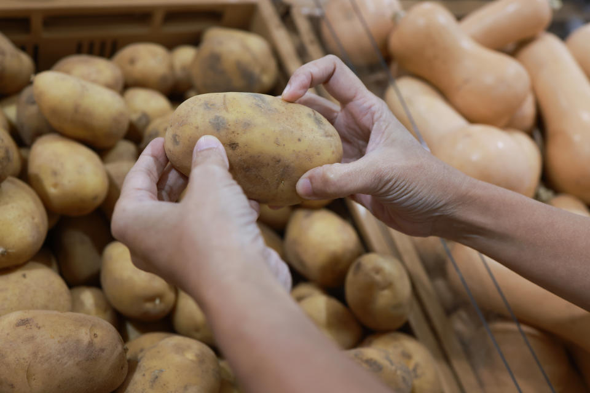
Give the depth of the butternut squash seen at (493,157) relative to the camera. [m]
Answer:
0.682
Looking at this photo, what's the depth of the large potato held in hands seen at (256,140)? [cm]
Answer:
47.0
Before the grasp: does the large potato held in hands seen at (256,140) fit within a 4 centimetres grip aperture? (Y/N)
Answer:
N
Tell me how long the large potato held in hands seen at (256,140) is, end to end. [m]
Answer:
0.122
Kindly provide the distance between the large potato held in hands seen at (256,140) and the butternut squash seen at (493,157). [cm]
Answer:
30.9
